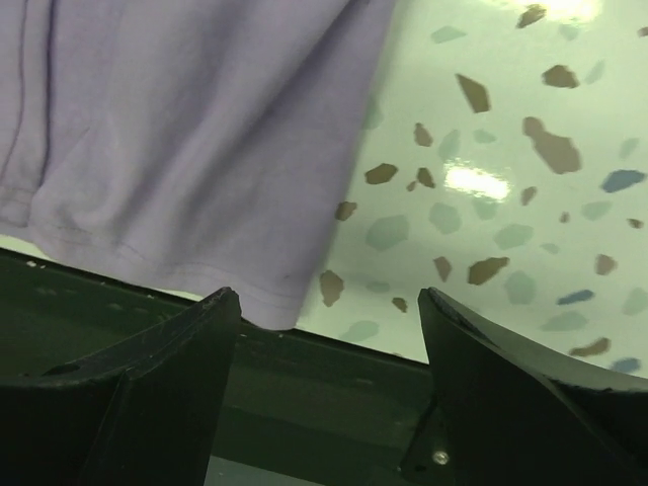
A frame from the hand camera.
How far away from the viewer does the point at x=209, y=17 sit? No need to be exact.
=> About 6 in
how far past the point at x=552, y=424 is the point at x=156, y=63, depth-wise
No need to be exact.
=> About 4 in
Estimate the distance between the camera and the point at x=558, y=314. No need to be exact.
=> About 8 in
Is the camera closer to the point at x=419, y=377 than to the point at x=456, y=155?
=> Nope
